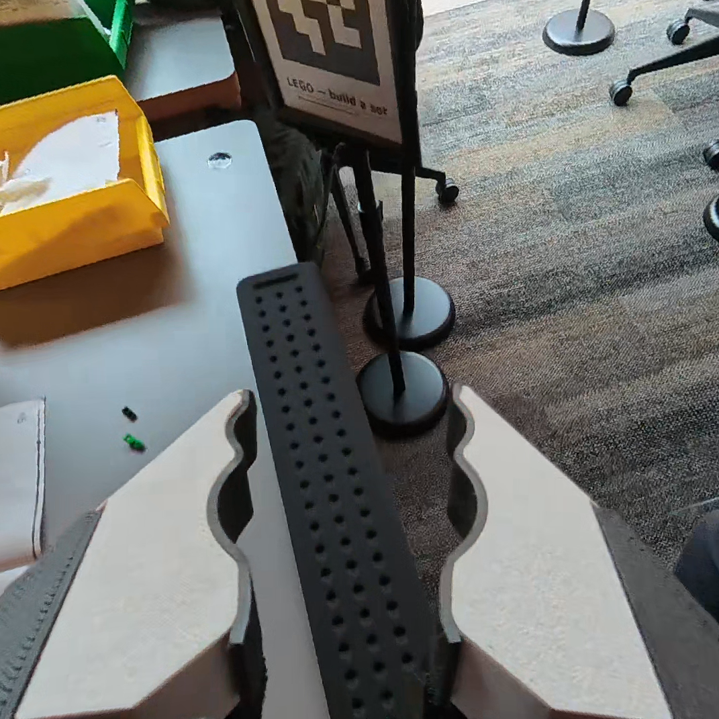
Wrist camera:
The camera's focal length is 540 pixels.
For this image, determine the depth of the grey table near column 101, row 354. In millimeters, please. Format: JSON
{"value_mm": 635}
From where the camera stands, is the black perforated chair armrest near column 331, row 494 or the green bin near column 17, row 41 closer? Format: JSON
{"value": "black perforated chair armrest"}
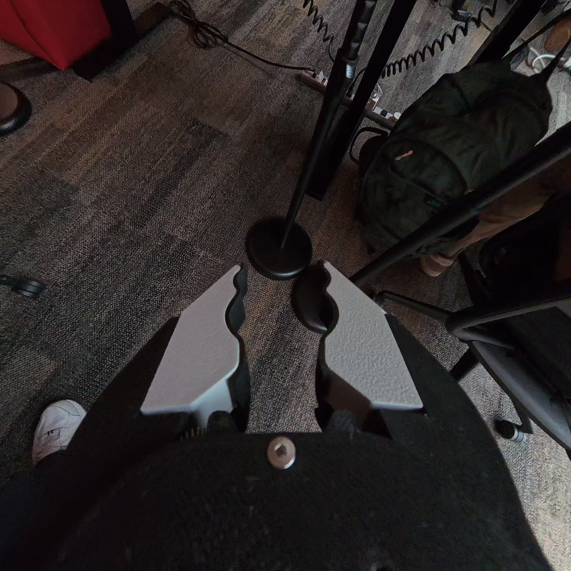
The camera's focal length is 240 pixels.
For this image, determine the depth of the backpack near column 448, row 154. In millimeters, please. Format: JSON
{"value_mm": 447}
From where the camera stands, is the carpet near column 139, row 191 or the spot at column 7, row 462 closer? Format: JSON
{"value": "spot at column 7, row 462"}
